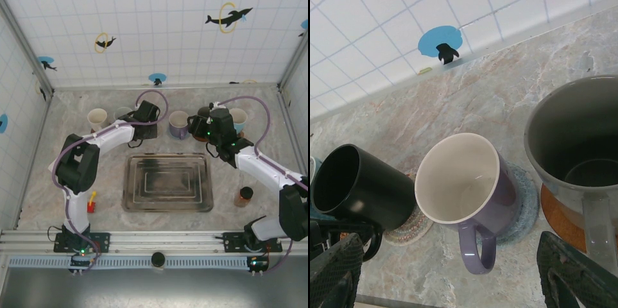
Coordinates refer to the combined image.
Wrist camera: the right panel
Quick one: fingertip distance to the woven coaster at (x=405, y=226), in cm? Format: JSON
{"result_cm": 25.4}
Is the cork coaster at (x=558, y=221) beyond where the jaws end up after a 8 cm advance along their pointing direction? Format: JSON
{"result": true}
tcp to the blue-grey coaster at (x=527, y=204) along the approach axis, how far
[cm] Format: JSON
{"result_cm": 14.6}
Compute the lateral displacement of the cork coaster at (x=558, y=221) from the center of the fingertips. [cm] Format: JSON Count left as positive.
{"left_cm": -10.4}
